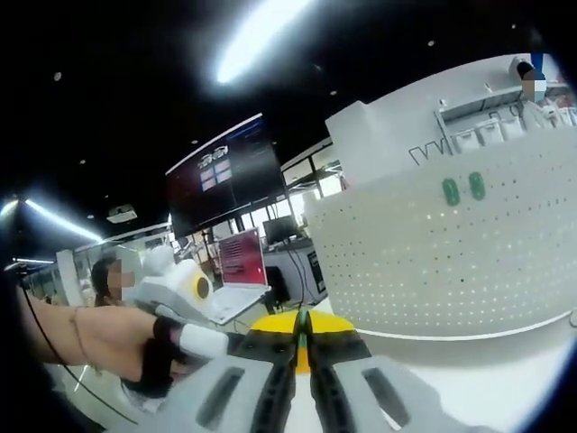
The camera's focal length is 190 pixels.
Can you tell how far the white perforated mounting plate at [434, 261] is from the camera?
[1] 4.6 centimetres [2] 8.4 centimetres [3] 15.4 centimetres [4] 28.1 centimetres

[4] 28.1 centimetres

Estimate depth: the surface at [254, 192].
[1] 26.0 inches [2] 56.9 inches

[1] 26.0 inches

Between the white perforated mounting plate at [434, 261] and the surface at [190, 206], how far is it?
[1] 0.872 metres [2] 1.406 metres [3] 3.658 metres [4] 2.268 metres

[1] 0.872 metres

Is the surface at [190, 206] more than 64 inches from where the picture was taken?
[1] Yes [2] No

[2] No

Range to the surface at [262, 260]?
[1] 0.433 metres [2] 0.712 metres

[2] 0.712 metres

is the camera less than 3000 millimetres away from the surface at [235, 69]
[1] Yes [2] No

[1] Yes

